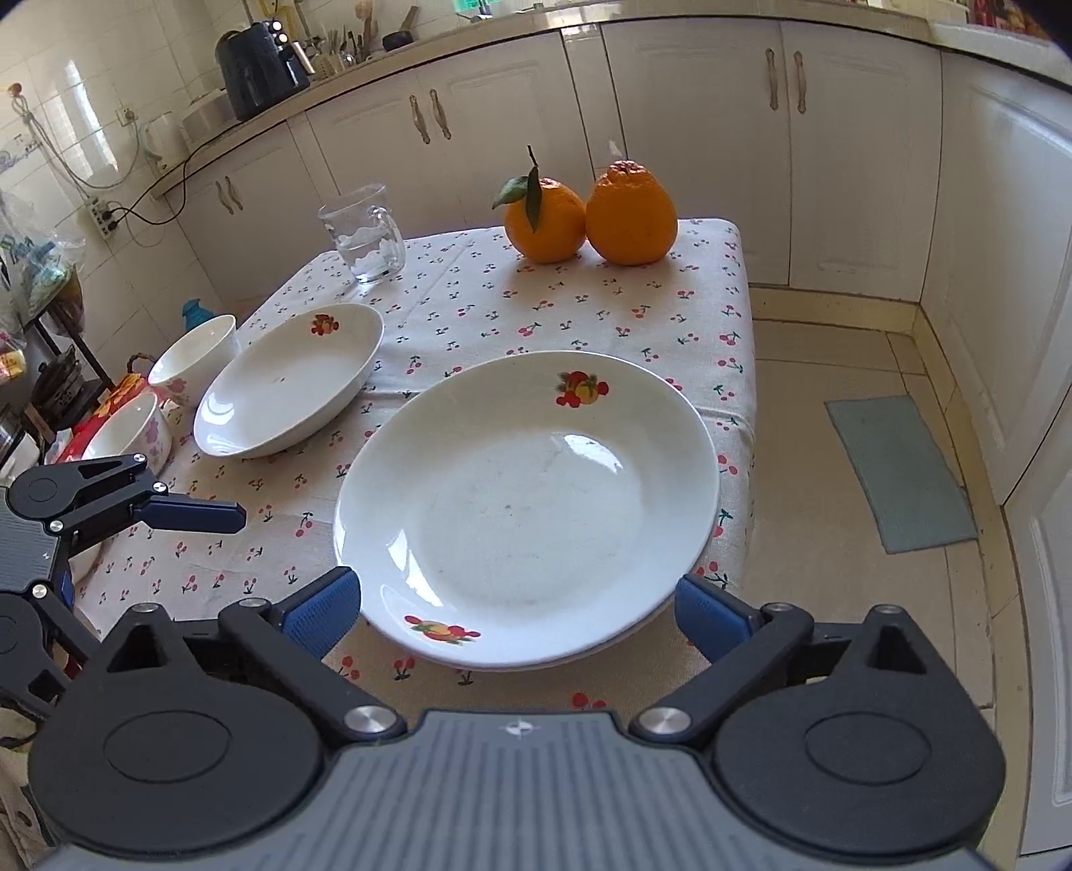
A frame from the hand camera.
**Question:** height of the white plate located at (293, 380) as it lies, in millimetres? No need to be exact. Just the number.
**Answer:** 32

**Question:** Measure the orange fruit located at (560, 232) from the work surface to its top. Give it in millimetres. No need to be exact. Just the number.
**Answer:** 73

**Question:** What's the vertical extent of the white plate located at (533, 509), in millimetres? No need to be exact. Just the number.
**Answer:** 53

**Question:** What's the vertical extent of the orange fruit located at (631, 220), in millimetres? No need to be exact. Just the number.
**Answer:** 82

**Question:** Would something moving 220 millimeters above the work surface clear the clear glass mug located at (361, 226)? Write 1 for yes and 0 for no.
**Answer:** 1

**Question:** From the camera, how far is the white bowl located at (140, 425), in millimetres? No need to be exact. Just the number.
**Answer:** 386

